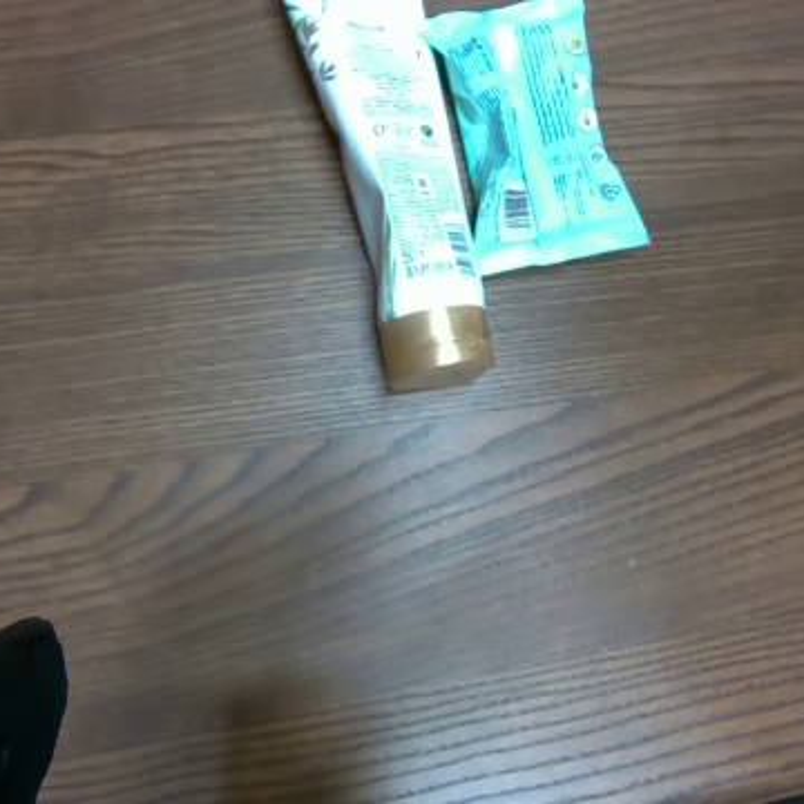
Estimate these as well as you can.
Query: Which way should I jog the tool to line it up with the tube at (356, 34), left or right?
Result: left
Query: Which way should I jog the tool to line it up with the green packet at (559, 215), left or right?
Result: right
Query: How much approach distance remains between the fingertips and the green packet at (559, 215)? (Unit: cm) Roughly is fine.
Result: 27
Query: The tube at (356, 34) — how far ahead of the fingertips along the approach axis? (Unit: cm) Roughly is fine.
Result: 30
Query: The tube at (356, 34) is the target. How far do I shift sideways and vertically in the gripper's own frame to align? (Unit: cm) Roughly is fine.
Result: left by 3 and up by 8
